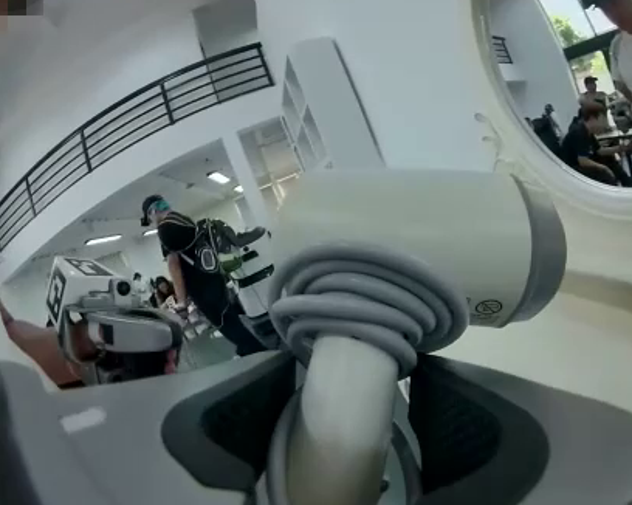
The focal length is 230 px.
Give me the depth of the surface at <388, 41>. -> 639mm.
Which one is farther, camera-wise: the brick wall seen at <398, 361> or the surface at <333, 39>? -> I can't find the brick wall in this picture.
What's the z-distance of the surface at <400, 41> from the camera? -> 583mm.
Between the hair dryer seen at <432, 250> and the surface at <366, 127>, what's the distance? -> 1221mm.
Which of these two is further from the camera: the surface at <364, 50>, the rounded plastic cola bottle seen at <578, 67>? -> I can't see the rounded plastic cola bottle here.
